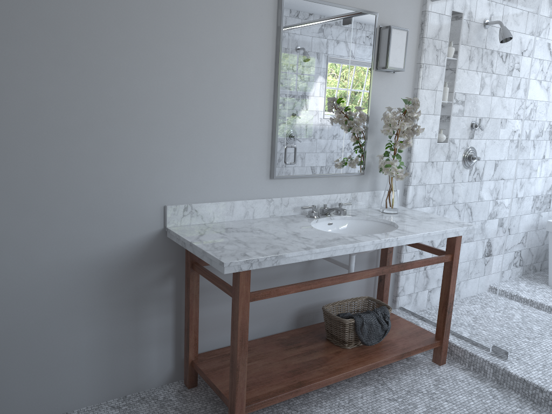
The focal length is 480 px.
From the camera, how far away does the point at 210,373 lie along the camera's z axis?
2.40 m

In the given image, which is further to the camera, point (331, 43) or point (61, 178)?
point (331, 43)

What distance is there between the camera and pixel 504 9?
6.25m

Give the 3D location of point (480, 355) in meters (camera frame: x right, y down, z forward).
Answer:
(1.21, 0.88, 2.83)

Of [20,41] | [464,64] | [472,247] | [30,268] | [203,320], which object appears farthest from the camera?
[464,64]

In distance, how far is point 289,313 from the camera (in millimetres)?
2954

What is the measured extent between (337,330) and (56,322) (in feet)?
4.80

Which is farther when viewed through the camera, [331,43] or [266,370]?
[331,43]

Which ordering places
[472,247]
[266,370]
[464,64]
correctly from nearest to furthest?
[266,370], [472,247], [464,64]

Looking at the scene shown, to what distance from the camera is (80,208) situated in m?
2.15

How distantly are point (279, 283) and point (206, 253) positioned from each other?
3.13 feet

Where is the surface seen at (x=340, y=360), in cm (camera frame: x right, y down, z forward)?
(35, 83, 259)

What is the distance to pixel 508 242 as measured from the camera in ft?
18.1

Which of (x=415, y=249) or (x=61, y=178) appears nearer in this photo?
(x=61, y=178)

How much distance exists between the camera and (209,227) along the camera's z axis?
2416 mm

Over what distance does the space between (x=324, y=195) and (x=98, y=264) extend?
4.43ft

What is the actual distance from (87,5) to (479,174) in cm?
483

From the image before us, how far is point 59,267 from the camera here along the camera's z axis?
7.06 feet

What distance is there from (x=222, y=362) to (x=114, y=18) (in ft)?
5.72

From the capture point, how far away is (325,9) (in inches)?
104

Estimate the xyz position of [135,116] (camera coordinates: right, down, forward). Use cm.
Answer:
(-65, -42, 221)

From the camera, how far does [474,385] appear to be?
2.71 m

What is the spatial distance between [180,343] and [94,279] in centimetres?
61
